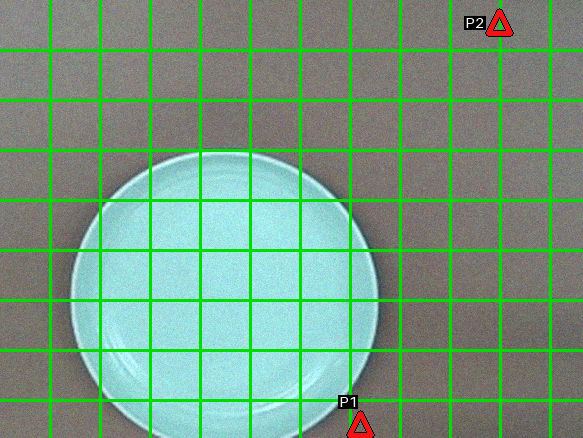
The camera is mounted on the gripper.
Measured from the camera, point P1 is 0.558 metres away.
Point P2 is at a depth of 0.529 metres.
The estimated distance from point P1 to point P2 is 0.279 metres.
